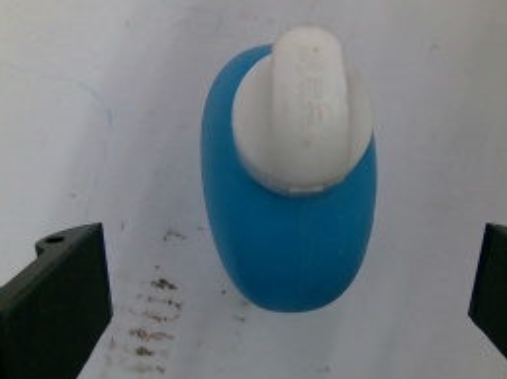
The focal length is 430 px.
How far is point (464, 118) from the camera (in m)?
0.295
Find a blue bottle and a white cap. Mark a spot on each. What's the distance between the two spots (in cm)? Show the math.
Blue bottle: pixel (288, 153), depth ≈ 9.3 cm
White cap: pixel (302, 118), depth ≈ 8.9 cm
Offset in the image plane ≈ 0.7 cm
Depth offset = 9.3 − 8.9 = 0.4 cm
Distance = √(offset in the image plane² + depth offset²) = √(0.7² + 0.4²) = 0.8 cm
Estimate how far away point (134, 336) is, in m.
0.277
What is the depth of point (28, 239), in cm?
27.9
